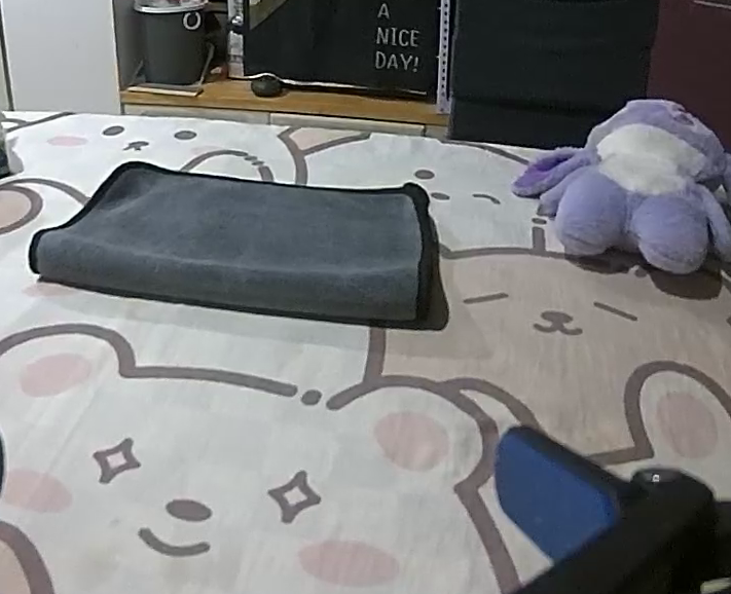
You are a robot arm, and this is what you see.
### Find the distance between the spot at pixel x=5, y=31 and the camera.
2.24 metres

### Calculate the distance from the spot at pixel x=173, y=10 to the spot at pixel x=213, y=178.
1.79 metres

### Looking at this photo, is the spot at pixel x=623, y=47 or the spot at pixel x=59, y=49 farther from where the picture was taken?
the spot at pixel x=59, y=49

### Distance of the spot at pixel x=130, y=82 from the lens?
2.36 metres

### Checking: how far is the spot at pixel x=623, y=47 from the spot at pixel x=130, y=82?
1.66 metres

